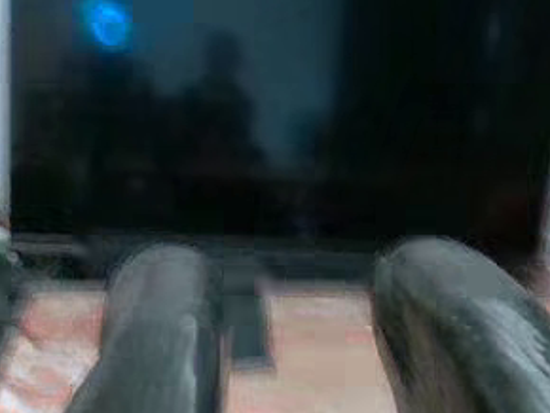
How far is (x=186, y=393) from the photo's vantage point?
6.6cm

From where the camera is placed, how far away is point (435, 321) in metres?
0.080

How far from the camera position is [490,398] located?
6.7cm

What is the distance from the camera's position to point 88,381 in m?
0.071

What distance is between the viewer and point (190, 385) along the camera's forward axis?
2.63 inches

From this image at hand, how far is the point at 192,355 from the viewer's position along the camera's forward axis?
71mm

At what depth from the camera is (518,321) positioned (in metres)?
0.077

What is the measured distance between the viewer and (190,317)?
78mm
